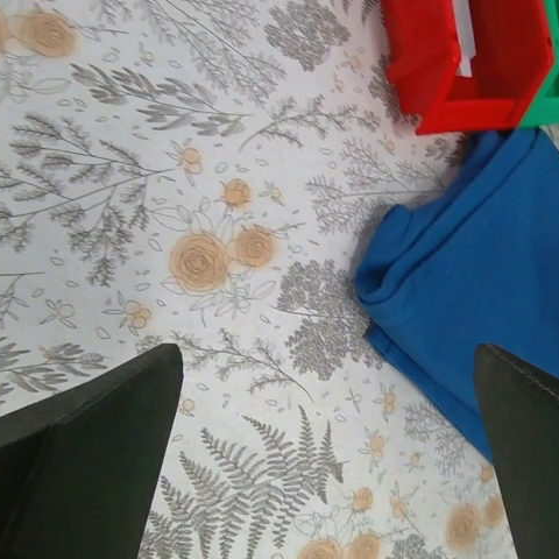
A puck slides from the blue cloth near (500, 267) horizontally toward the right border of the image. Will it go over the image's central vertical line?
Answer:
no
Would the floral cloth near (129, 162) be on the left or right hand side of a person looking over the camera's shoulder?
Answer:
left
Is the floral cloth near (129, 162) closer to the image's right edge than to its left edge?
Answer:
no
